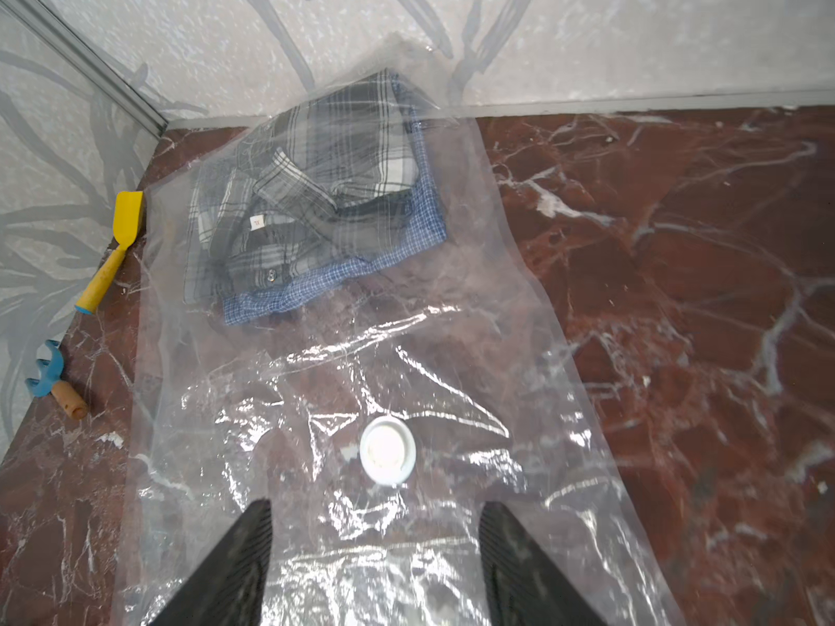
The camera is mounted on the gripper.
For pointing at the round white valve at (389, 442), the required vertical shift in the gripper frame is down.
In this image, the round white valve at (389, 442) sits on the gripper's right.
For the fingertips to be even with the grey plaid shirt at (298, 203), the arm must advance 0.36 m.
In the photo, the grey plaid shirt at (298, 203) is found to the left of the gripper.
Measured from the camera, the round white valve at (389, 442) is 0.33 m away.
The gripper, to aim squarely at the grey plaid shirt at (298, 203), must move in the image up.
